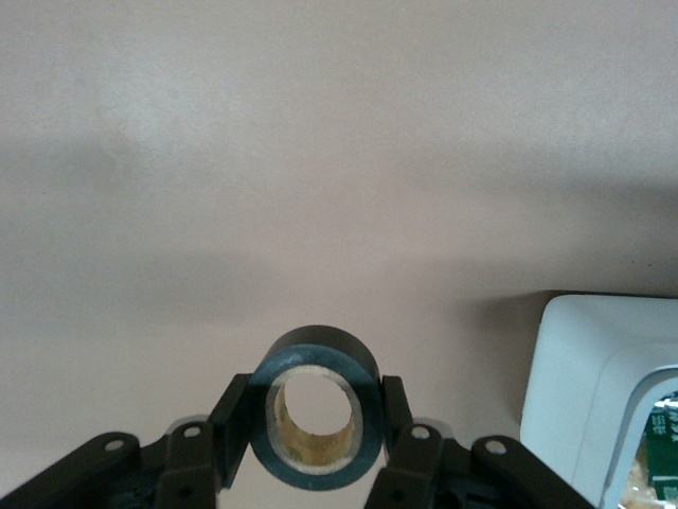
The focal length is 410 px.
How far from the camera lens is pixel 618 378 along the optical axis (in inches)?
8.44

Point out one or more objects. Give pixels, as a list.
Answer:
- dark tape ring (316, 407)

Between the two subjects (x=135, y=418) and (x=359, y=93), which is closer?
(x=359, y=93)

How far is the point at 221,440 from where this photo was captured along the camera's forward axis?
12.2cm

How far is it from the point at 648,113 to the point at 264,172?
0.26 m

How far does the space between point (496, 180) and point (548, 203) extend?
41mm

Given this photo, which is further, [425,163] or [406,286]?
[406,286]

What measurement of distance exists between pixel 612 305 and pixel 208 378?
31.1cm

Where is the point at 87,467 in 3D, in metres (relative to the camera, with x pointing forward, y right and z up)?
(0.098, -0.062, -0.050)

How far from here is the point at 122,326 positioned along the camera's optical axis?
332 millimetres

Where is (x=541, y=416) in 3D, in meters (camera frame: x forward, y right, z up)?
(0.296, 0.145, -0.114)

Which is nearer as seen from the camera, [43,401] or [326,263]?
[326,263]

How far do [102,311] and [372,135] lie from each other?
0.25m

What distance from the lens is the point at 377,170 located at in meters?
0.29

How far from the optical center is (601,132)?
0.28 meters

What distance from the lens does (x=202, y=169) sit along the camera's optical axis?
0.29 meters

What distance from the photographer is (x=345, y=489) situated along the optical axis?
0.37 metres

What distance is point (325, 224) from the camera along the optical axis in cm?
30.1
